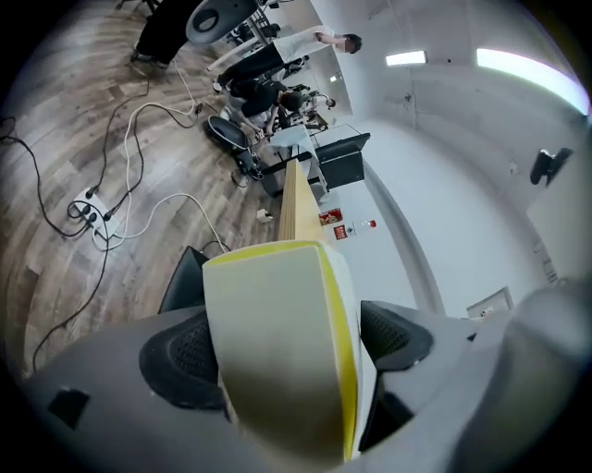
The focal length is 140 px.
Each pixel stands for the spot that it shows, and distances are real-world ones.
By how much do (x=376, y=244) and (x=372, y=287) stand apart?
17.58 inches

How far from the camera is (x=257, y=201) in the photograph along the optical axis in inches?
57.36

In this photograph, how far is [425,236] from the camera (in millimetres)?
1011

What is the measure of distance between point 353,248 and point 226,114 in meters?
1.93

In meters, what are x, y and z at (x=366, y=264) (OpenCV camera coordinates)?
(0.672, 0.284, 1.240)

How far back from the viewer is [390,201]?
1.46m

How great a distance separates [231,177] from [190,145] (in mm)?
445

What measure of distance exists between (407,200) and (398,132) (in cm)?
217.3

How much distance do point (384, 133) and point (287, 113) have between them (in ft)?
6.70

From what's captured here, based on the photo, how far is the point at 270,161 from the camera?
2156 millimetres

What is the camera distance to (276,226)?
67.58 inches

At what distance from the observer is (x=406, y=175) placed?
148.1 centimetres

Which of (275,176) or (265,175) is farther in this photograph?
(275,176)

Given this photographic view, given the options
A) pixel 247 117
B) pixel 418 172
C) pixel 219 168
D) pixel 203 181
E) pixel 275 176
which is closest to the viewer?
pixel 203 181

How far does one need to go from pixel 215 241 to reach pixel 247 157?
0.88 m

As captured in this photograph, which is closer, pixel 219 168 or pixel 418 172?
pixel 219 168

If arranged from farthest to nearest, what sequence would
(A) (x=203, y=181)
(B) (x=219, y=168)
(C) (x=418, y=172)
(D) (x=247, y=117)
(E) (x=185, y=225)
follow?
(C) (x=418, y=172) → (D) (x=247, y=117) → (B) (x=219, y=168) → (A) (x=203, y=181) → (E) (x=185, y=225)

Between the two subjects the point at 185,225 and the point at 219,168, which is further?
the point at 219,168

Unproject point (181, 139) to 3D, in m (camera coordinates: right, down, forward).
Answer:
(-0.784, -0.660, 0.682)

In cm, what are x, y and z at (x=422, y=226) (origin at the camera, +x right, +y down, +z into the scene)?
(120.2, -7.9, 107.2)

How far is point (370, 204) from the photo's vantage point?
161.0 centimetres

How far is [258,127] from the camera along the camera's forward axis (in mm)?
1272

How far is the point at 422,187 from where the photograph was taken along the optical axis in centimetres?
128.3
